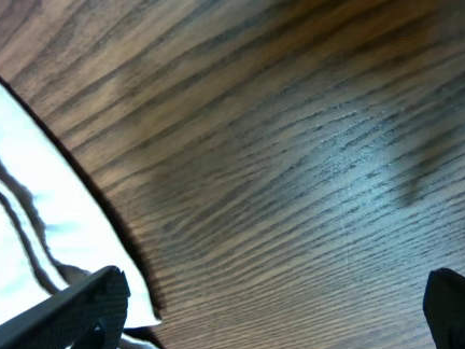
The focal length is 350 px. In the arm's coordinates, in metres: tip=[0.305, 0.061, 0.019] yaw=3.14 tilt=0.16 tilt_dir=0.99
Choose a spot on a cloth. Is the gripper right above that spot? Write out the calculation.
Cloth: at (26, 236)
Spot straight below the gripper: (283, 214)
Offset right in the picture ≈ -0.104 m
Offset up in the picture ≈ -0.022 m
Picture right, in the arm's axes = (cos(yaw), sin(yaw)) = (cos(3.14), sin(3.14)) = (-1.000, 0.002)
Picture up, in the arm's axes = (-sin(yaw), cos(yaw)) = (-0.002, -1.000)
Move = offset right × picture right + offset up × picture up = -0.104 × (-1.000, 0.002) + (-0.022) × (-0.002, -1.000) = (0.104, 0.022) m
Goal = tip + move = (0.305, 0.061) + (0.104, 0.022) = (0.409, 0.083) m
Distance to move = √(0.104² + 0.022²) = 0.106 m
Lined up (within 0.02 m)? 0.106 ≥ 0.02, so no
